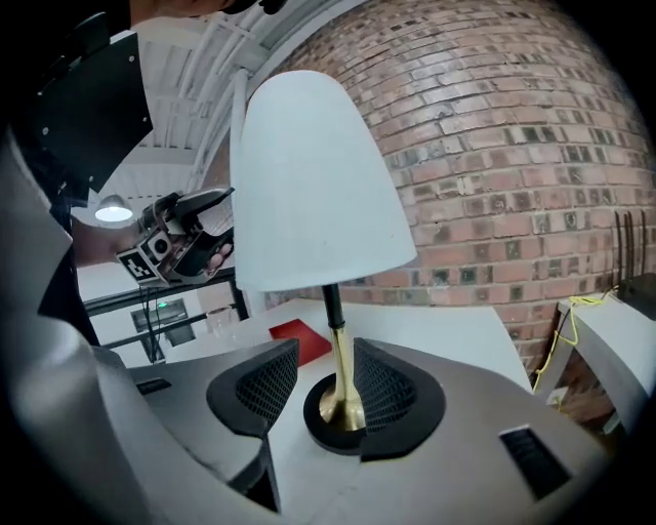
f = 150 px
Tell me how far it is between point (318, 318) and point (413, 143). [cm]
Answer:
Roughly 66.2 centimetres
Out of point (413, 143) and point (233, 284), which is closer in?
Answer:
Point (413, 143)
between point (465, 333) and point (278, 298) which is further from camera
Answer:
Point (278, 298)
